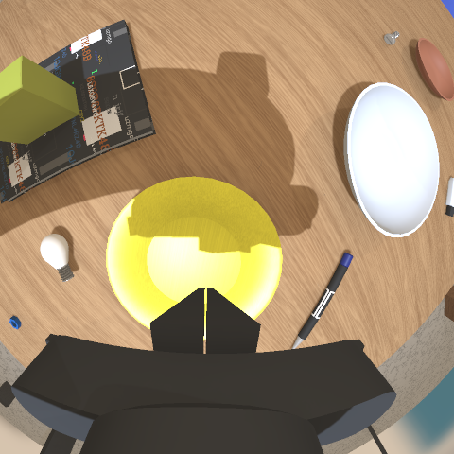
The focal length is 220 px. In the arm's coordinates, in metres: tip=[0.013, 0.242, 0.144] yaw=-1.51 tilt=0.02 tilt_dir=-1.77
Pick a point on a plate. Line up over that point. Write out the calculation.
Plate: pixel (192, 248)
Going straight down, the gripper lands at: (204, 262)
Gap right in the picture ~ -0.010 m
Gap up in the picture ~ 0.013 m
Picture right, in the arm's axes = (cos(yaw), sin(yaw)) = (cos(-1.51), sin(-1.51)) = (0.061, -0.998)
Picture up, in the arm's axes = (-sin(yaw), cos(yaw)) = (0.998, 0.061)
Move = gap right * picture right + gap up * picture up = -0.010 * (0.061, -0.998) + 0.013 * (0.998, 0.061) = (0.012, 0.011) m
Target = tip + move = (0.013, 0.242) + (0.012, 0.011) = (0.025, 0.253) m
Distance to move = sqrt(0.012**2 + 0.011**2) = 0.016 m
Lined up to begin with (within 0.02 m)? 0.016 < 0.02, so yes
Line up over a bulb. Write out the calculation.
Bulb: pixel (57, 254)
Going straight down, the gripper lands at: (204, 262)
Gap right in the picture ~ -0.129 m
Gap up in the picture ~ 0.008 m
Picture right, in the arm's axes = (cos(yaw), sin(yaw)) = (cos(-1.51), sin(-1.51)) = (0.061, -0.998)
Picture up, in the arm's axes = (-sin(yaw), cos(yaw)) = (0.998, 0.061)
Move = gap right * picture right + gap up * picture up = -0.129 * (0.061, -0.998) + 0.008 * (0.998, 0.061) = (0.000, 0.129) m
Target = tip + move = (0.013, 0.242) + (0.000, 0.129) = (0.013, 0.371) m
Distance to move = sqrt(0.000**2 + 0.129**2) = 0.129 m
Lined up to begin with (within 0.02 m)? 0.129 >= 0.02, so no
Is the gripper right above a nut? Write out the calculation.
Nut: pixel (15, 323)
Going straight down, the gripper lands at: (204, 262)
Gap right in the picture ~ -0.250 m
Gap up in the picture ~ -0.103 m
Picture right, in the arm's axes = (cos(yaw), sin(yaw)) = (cos(-1.51), sin(-1.51)) = (0.061, -0.998)
Picture up, in the arm's axes = (-sin(yaw), cos(yaw)) = (0.998, 0.061)
Move = gap right * picture right + gap up * picture up = -0.250 * (0.061, -0.998) + (-0.103) * (0.998, 0.061) = (-0.118, 0.243) m
Target = tip + move = (0.013, 0.242) + (-0.118, 0.243) = (-0.105, 0.485) m
Distance to move = sqrt((-0.118)**2 + 0.243**2) = 0.270 m
Lined up (within 0.02 m)? 0.270 >= 0.02, so no
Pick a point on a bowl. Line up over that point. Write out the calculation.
Bowl: pixel (391, 159)
Going straight down, the gripper lands at: (204, 262)
Gap right in the picture ~ 0.192 m
Gap up in the picture ~ 0.106 m
Picture right, in the arm's axes = (cos(yaw), sin(yaw)) = (cos(-1.51), sin(-1.51)) = (0.061, -0.998)
Picture up, in the arm's axes = (-sin(yaw), cos(yaw)) = (0.998, 0.061)
Move = gap right * picture right + gap up * picture up = 0.192 * (0.061, -0.998) + 0.106 * (0.998, 0.061) = (0.117, -0.185) m
Target = tip + move = (0.013, 0.242) + (0.117, -0.185) = (0.130, 0.057) m
Distance to move = sqrt(0.117**2 + (-0.185)**2) = 0.219 m
Lined up to begin with (within 0.02 m)? 0.219 >= 0.02, so no
